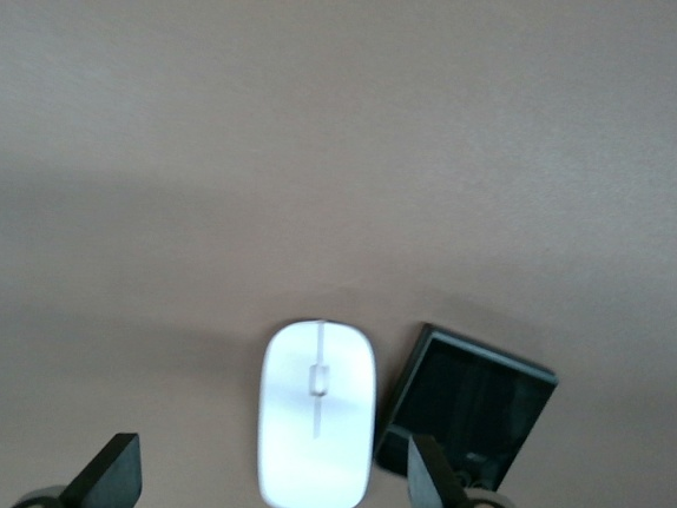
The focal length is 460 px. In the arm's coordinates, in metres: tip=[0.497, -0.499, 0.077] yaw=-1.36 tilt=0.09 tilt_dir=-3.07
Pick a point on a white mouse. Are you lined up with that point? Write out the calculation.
White mouse: pixel (319, 364)
Going straight down, the gripper lands at: (283, 391)
Error right in the picture ≈ 0.017 m
Error up in the picture ≈ 0.014 m
Picture right, in the arm's axes = (cos(yaw), sin(yaw)) = (cos(-1.36), sin(-1.36)) = (0.209, -0.978)
Picture up, in the arm's axes = (-sin(yaw), cos(yaw)) = (0.978, 0.209)
Move = error right × picture right + error up × picture up = 0.017 × (0.209, -0.978) + 0.014 × (0.978, 0.209) = (0.017, -0.014) m
Goal = tip + move = (0.497, -0.499) + (0.017, -0.014) = (0.514, -0.513) m
Length of the move = √(0.017² + (-0.014)²) = 0.022 m
Lined up (within 0.02 m)? 0.022 ≥ 0.02, so no
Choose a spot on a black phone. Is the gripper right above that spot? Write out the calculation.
Black phone: pixel (468, 394)
Going straight down, the gripper lands at: (283, 391)
Error right in the picture ≈ 0.095 m
Error up in the picture ≈ -0.008 m
Picture right, in the arm's axes = (cos(yaw), sin(yaw)) = (cos(-1.36), sin(-1.36)) = (0.209, -0.978)
Picture up, in the arm's axes = (-sin(yaw), cos(yaw)) = (0.978, 0.209)
Move = error right × picture right + error up × picture up = 0.095 × (0.209, -0.978) + (-0.008) × (0.978, 0.209) = (0.012, -0.095) m
Goal = tip + move = (0.497, -0.499) + (0.012, -0.095) = (0.509, -0.594) m
Length of the move = √(0.012² + (-0.095)²) = 0.096 m
Lined up (within 0.02 m)? 0.096 ≥ 0.02, so no
